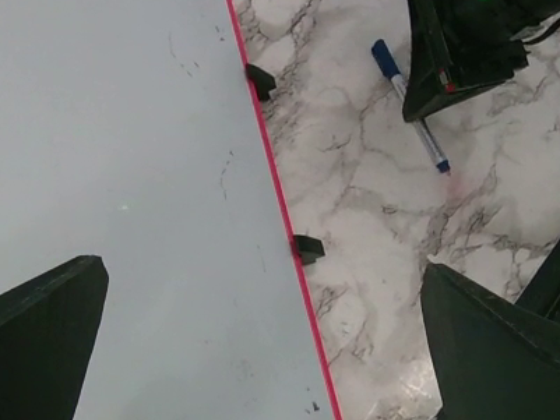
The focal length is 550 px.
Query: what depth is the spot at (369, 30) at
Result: Close to 52.8 cm.
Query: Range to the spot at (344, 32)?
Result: It's about 52.1 cm away.
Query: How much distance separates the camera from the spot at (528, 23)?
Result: Roughly 35.5 cm.
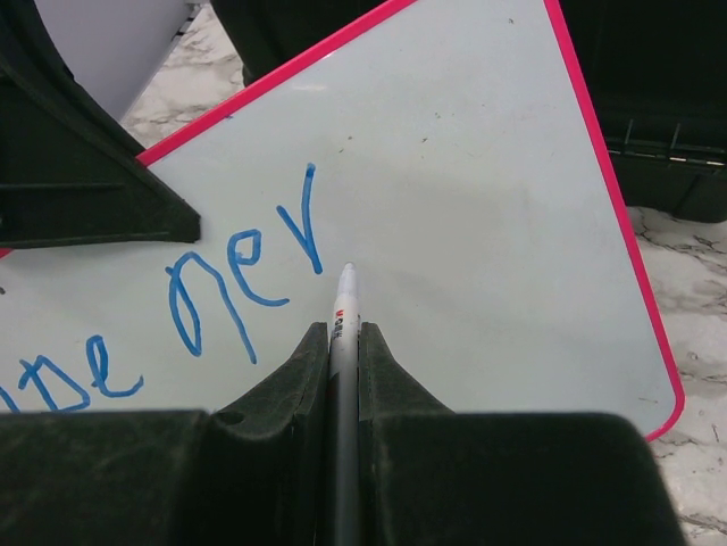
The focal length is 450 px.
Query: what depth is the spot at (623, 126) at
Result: Close to 27.2 cm.
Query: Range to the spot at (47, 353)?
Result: It's about 21.3 cm away.
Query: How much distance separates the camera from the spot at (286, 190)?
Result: Roughly 19.9 cm.
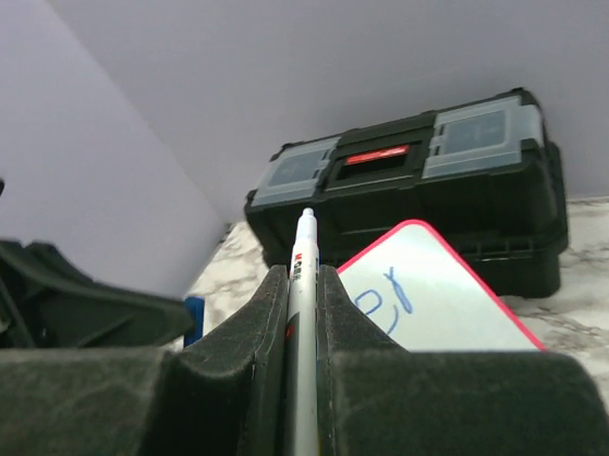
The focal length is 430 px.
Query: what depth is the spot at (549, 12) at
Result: Close to 47.6 cm.
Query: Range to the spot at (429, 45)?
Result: It's about 56.2 cm away.
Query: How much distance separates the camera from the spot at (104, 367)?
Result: Roughly 3.4 cm.
